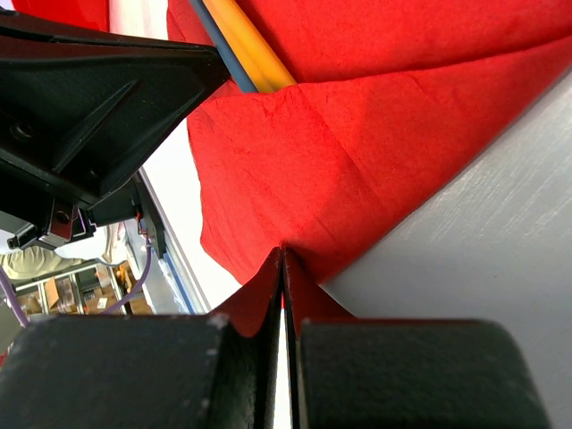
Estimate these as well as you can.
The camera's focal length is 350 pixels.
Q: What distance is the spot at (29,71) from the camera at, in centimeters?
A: 11.6 centimeters
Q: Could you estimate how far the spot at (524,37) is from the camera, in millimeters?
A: 58 millimeters
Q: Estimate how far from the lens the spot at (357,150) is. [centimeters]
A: 9.3 centimeters
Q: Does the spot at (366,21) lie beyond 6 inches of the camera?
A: no
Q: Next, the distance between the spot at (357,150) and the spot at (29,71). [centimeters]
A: 11.2 centimeters
